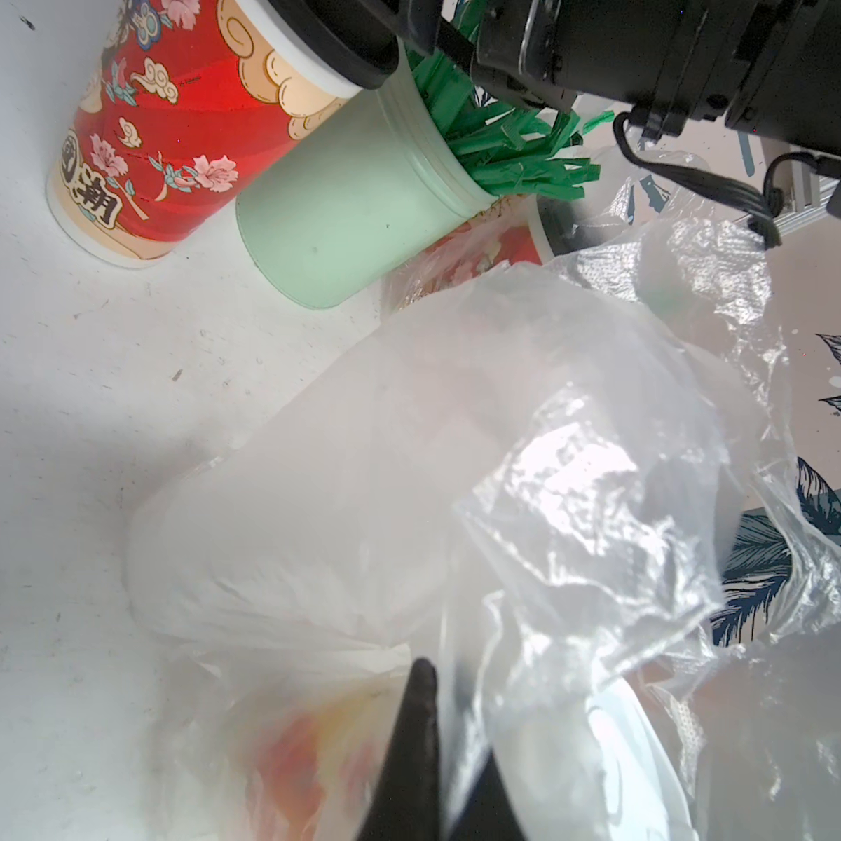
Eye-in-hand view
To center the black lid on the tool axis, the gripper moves 28 millimeters left and 120 millimeters up.
